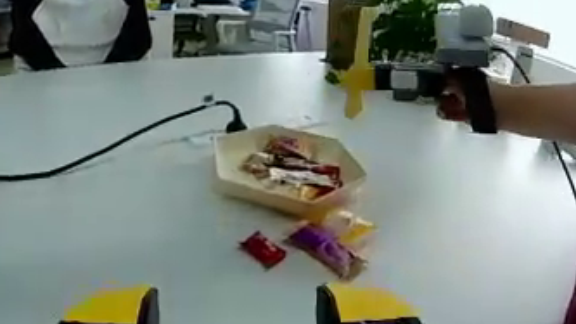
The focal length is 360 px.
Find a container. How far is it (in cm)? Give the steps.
Location: (236, 148)
Endpoints: (214, 152), (359, 188)
Size in the image = sqrt((359 - 214)^2 + (188 - 152)^2) = 149 px
Actual size: about 20.5 cm
Depth = focal length * actual size / size in the image = 360 * 20.5 / 149 = 49.5 cm
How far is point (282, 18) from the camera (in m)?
2.81
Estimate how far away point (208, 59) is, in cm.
116.6
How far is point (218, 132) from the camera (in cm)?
62.4
